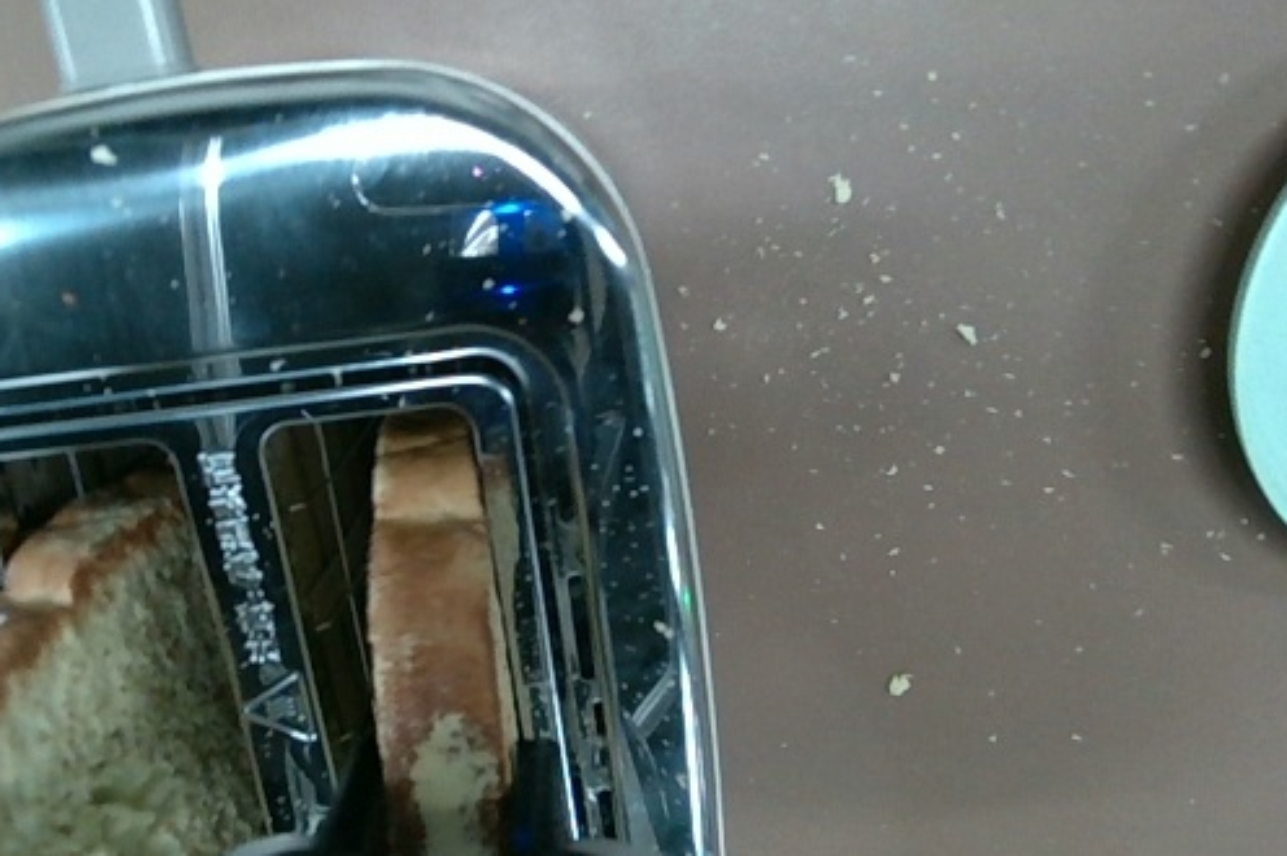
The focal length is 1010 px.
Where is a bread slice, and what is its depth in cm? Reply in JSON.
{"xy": [439, 636], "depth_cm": 13.7}
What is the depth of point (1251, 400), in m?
0.320
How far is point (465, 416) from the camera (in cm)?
16.5
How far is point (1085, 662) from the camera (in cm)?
36.9
